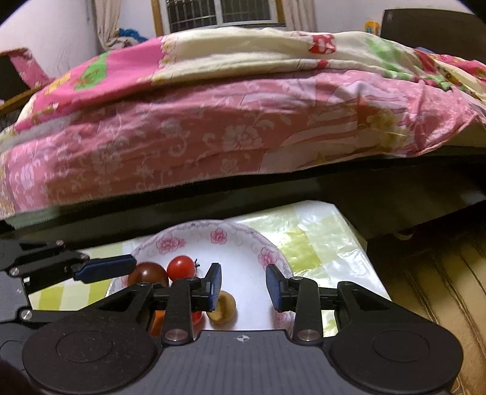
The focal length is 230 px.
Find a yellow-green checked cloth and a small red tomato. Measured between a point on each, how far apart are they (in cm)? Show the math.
Yellow-green checked cloth: at (319, 243), depth ≈ 23.6 cm
Small red tomato: at (181, 268), depth ≈ 20.9 cm
Offset in the image plane ≈ 14.4 cm
Depth offset = 23.6 − 20.9 = 2.7 cm
Straight-line distance = √(offset in the image plane² + depth offset²) = √(14.4² + 2.7²) = 14.7 cm
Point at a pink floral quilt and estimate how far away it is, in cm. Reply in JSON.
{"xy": [213, 121], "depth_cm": 22.7}
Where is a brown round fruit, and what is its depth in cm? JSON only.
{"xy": [223, 307], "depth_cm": 17.6}
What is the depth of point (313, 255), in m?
0.228
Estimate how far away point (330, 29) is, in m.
1.870
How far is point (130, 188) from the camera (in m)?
0.255
